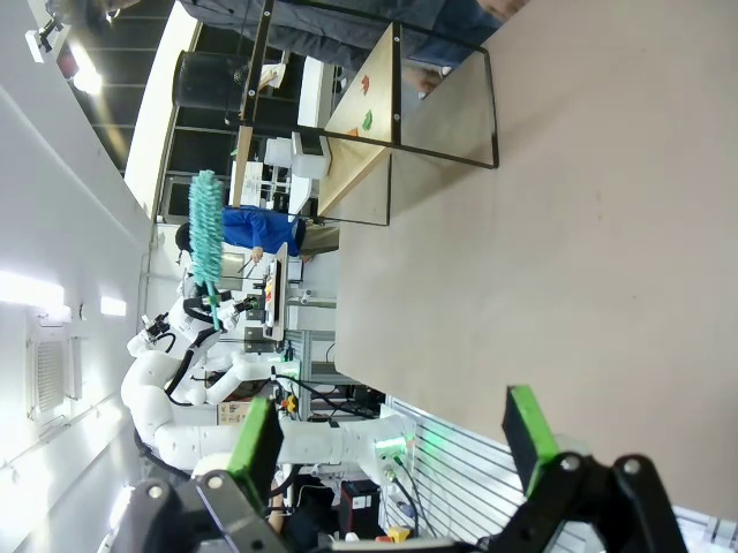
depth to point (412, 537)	0.929 meters
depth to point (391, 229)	0.887 meters
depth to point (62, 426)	2.473 meters
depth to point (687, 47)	0.242 meters
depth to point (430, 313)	0.702 meters
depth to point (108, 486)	3.429 meters
